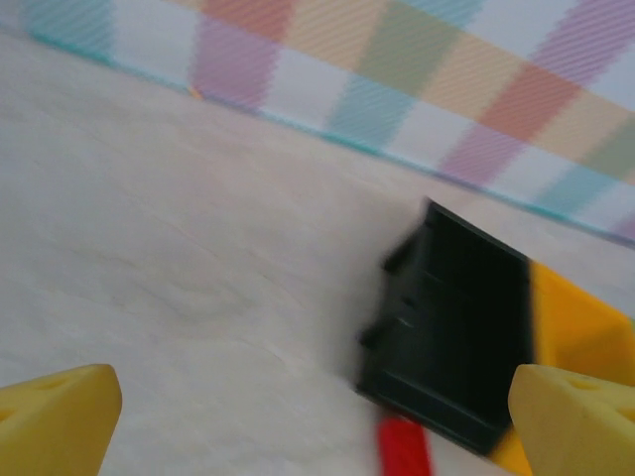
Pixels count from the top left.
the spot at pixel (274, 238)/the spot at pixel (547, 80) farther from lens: The spot at pixel (547, 80)
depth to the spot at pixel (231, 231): 0.36 metres
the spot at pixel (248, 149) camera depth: 0.43 metres
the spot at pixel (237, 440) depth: 0.26 metres
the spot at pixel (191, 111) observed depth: 0.43 metres
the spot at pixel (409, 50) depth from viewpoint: 0.43 metres
